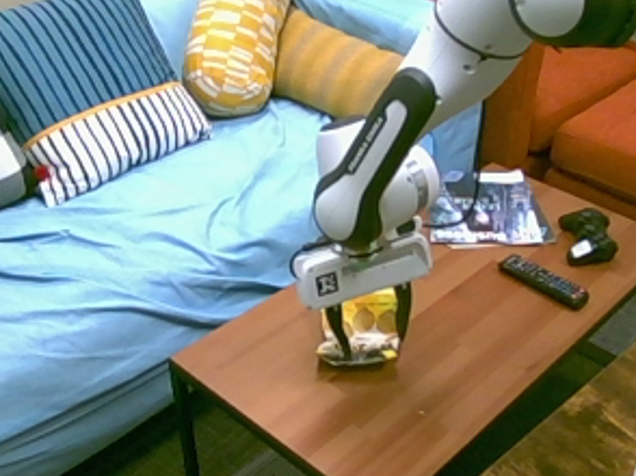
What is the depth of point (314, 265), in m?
1.18
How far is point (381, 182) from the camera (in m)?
0.98
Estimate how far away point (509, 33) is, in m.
0.87
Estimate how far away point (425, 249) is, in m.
1.23
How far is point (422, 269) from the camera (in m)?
1.24
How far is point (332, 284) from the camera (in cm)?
119.7
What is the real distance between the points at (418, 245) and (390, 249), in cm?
4.3
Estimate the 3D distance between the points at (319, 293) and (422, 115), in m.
0.36
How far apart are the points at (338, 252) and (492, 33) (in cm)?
41.2
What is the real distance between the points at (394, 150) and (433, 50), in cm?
11.5
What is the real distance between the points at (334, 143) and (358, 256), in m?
0.17
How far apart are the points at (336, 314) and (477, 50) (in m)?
0.47
